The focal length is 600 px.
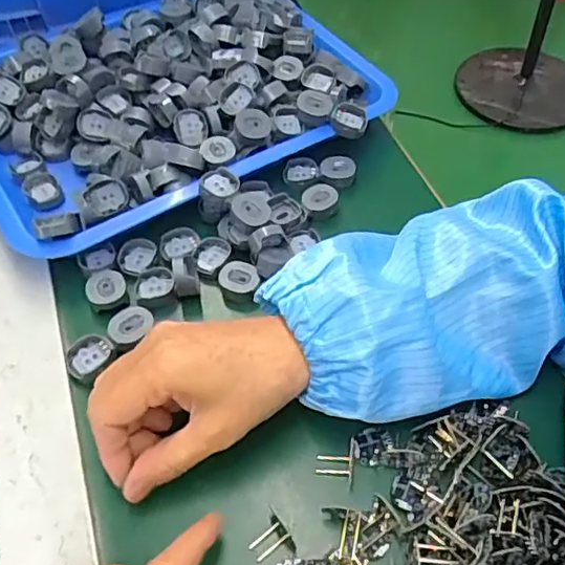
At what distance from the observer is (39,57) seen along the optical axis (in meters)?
0.532

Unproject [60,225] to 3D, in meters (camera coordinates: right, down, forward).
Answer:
(-0.147, -0.038, 0.415)

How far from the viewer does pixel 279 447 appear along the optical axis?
36.6 cm

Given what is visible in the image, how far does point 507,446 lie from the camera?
340 mm

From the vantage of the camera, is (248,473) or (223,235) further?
(223,235)

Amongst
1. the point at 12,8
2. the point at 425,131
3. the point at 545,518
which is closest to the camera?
the point at 545,518

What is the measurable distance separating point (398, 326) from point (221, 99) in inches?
10.40

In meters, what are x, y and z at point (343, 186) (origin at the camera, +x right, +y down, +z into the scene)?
(0.050, -0.077, 0.476)

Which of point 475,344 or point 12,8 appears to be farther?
point 12,8

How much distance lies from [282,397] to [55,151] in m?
0.307

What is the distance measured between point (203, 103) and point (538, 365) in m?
0.319

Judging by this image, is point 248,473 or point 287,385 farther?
point 248,473

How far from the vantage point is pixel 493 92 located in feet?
5.337

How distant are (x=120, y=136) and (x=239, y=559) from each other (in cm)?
32.9

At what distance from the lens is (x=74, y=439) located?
36.8 centimetres

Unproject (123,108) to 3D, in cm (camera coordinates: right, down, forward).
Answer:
(-13.3, -14.7, 51.8)

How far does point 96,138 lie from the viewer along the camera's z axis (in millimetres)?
495

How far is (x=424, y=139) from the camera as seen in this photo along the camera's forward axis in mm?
1638

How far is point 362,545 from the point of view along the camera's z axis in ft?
1.054

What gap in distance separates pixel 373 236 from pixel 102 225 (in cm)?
18.6

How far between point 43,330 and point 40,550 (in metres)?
0.139

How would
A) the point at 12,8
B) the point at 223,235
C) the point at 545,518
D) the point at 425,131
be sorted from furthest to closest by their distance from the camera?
the point at 425,131 > the point at 12,8 > the point at 223,235 > the point at 545,518

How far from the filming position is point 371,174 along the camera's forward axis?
0.495 metres
